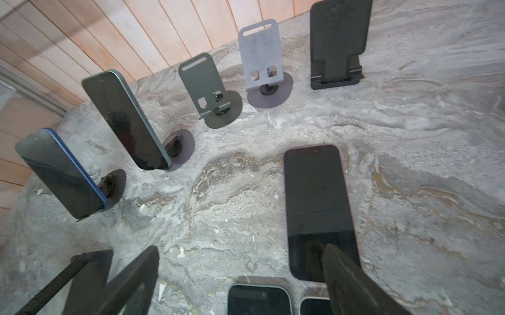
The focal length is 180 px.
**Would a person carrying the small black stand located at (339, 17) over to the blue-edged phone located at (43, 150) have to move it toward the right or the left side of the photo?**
Left.

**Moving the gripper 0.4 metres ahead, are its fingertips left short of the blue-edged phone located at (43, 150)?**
No.

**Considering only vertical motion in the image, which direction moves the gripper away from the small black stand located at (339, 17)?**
Down.

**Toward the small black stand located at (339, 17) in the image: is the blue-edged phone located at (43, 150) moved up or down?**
Up.

